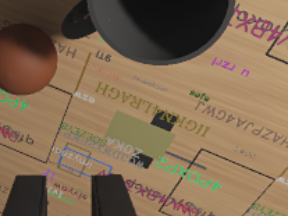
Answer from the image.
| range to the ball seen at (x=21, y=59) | 12 inches |
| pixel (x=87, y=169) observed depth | 17 inches |
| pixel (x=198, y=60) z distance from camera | 14 inches |
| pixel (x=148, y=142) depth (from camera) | 16 inches |
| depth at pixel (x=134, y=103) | 15 inches |
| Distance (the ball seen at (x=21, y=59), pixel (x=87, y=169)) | 6 inches |
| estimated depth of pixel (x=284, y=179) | 16 inches |
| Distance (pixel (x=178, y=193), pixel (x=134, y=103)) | 4 inches |
